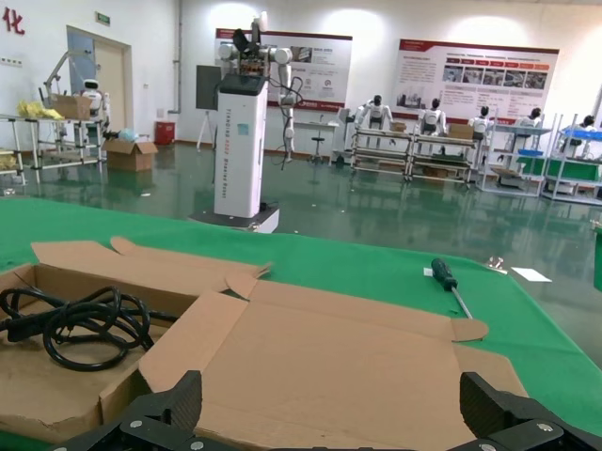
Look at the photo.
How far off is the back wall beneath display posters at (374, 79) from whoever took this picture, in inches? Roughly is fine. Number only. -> 252
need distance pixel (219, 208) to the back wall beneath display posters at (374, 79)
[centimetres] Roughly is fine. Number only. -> 487
